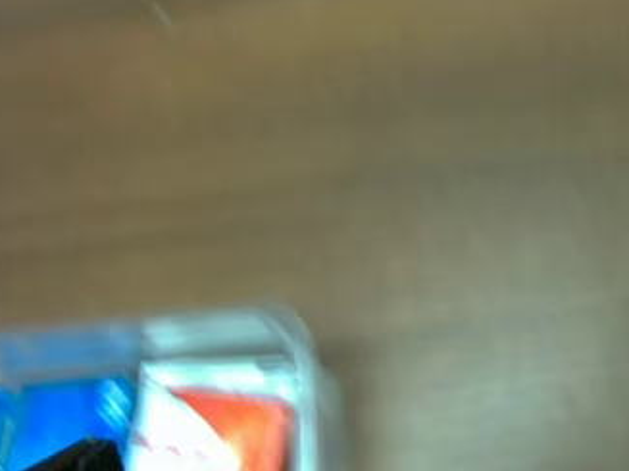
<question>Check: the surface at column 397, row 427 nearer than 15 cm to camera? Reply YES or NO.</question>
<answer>NO</answer>
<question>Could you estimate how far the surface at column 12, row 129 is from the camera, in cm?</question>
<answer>About 48.6 cm.</answer>
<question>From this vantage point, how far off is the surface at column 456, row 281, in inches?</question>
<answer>I'd estimate 13.6 in.</answer>
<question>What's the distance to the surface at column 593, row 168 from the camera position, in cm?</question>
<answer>I'd say 34.5 cm.</answer>
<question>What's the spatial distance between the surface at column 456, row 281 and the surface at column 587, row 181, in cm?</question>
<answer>Approximately 9.7 cm.</answer>
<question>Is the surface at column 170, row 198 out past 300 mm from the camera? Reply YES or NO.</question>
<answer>YES</answer>
